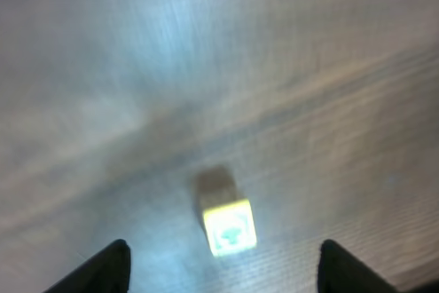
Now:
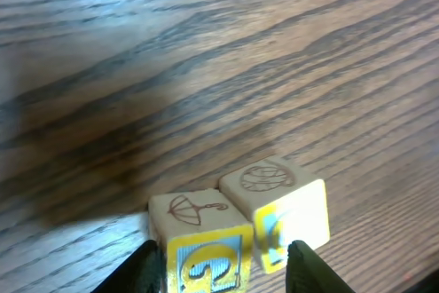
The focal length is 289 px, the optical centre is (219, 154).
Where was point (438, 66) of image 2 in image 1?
[371, 122]
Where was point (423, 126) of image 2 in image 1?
[366, 165]
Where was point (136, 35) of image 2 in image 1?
[156, 115]
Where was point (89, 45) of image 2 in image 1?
[133, 121]
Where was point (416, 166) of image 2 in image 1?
[366, 195]
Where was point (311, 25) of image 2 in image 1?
[261, 103]
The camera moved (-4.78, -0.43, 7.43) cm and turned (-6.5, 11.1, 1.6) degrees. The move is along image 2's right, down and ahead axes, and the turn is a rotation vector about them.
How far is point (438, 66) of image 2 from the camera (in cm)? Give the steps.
In image 1: (371, 122)
Lens distortion: small
With the camera's turn undone = (371, 122) rotated by (6.5, -11.1, -1.6) degrees = (306, 89)
Parallax in x = 306 - 438 = -132 px
Pixels from centre = 306 - 219 = 87 px
Depth = (focal length * move right - pixels from centre * move ahead) / parallax = (289 * (-4.78) - 87 * 7.43) / (-132) = (-1381.42 - 646.41) / (-132) = -2027.83 / (-132) = 15.4 cm
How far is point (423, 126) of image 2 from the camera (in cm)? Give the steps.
In image 1: (366, 165)
Lens distortion: small
With the camera's turn undone = (366, 165) rotated by (6.5, -11.1, -1.6) degrees = (301, 129)
Parallax in x = 301 - 423 = -122 px
Pixels from centre = 301 - 219 = 82 px
Depth = (focal length * move right - pixels from centre * move ahead) / parallax = (289 * (-4.78) - 82 * 7.43) / (-122) = (-1381.42 - 609.26) / (-122) = -1990.68 / (-122) = 16.3 cm
